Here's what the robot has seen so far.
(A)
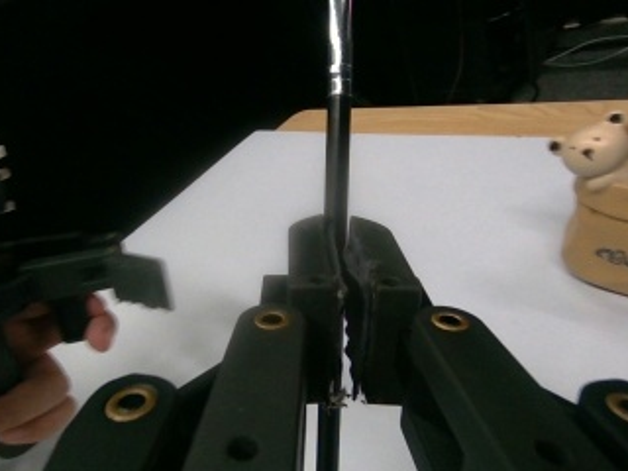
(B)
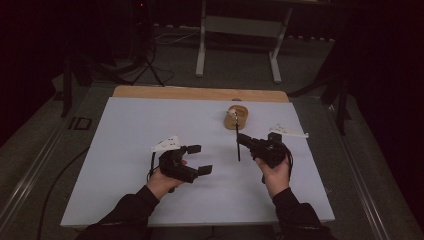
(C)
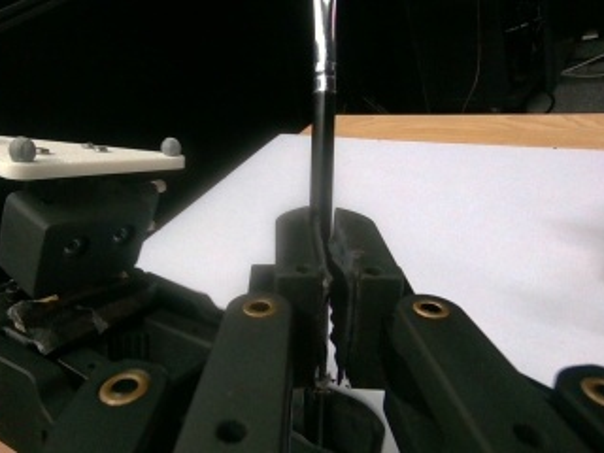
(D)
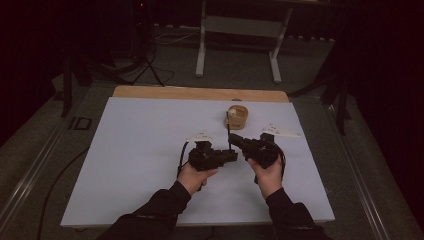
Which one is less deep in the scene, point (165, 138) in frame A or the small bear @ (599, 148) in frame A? the small bear @ (599, 148) in frame A
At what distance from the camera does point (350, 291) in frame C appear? 0.079 meters
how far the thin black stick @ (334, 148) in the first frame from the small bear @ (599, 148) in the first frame 0.172 meters
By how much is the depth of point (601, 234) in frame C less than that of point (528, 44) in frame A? 1.228 meters
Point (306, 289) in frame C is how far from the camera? 0.079 meters
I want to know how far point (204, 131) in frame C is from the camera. 1.229 meters
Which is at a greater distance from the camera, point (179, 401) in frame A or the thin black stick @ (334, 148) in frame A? the thin black stick @ (334, 148) in frame A
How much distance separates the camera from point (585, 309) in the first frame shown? 0.254 meters
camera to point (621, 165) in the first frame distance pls 0.210 meters
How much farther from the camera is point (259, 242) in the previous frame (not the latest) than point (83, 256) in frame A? 0.243 meters
